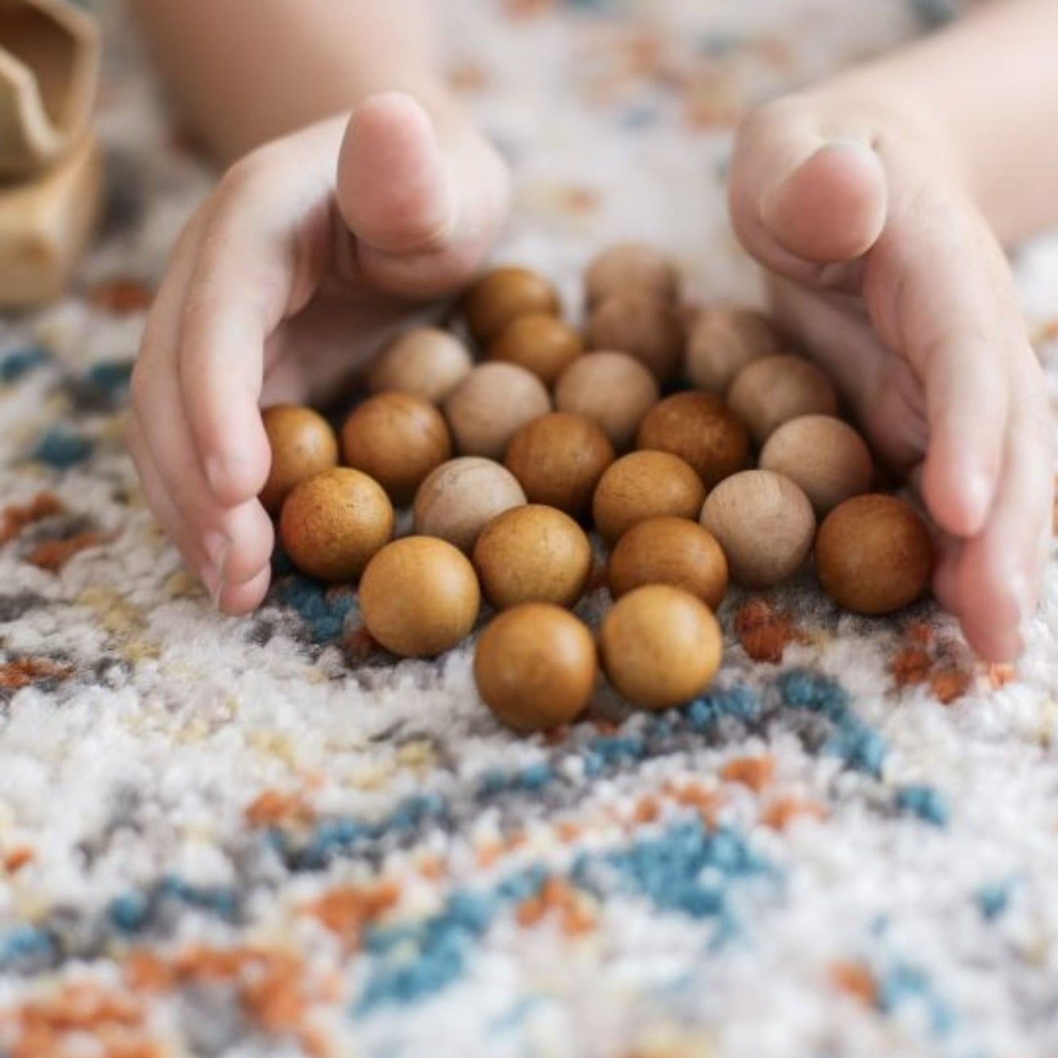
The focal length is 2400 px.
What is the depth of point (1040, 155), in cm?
45.4
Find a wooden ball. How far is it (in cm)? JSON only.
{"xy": [535, 666], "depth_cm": 34.1}
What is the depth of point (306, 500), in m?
0.375
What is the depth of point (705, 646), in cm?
34.7
